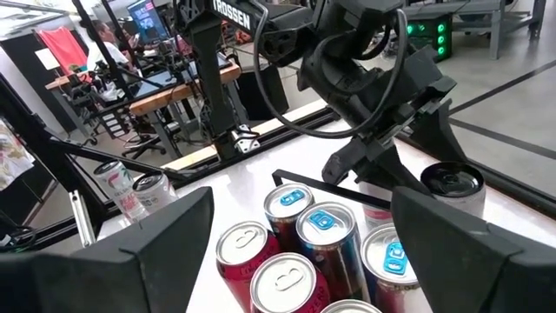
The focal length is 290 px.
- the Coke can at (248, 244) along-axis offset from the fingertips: 5.0in
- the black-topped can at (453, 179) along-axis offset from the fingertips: 6.2in
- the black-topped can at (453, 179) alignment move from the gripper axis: 6.4in right / 2.5in down
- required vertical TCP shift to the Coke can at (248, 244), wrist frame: 4.6in down
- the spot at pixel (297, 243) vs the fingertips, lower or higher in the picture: lower
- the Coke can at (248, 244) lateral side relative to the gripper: left
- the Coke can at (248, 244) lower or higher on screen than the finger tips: lower
